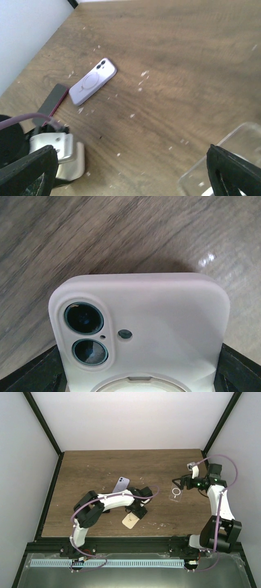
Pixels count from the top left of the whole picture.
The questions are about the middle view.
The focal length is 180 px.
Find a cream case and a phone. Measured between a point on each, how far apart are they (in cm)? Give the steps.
Cream case: pixel (173, 315), depth ≈ 7.1 cm
Phone: pixel (84, 318), depth ≈ 7.2 cm
Offset across the image ≈ 3.6 cm
Depth offset = 7.2 - 7.1 = 0.1 cm
Total distance = √(offset across the image² + depth offset²) = √(3.6² + 0.1²) = 3.6 cm
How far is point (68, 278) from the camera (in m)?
0.09
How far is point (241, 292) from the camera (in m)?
0.09
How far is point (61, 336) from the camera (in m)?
0.07
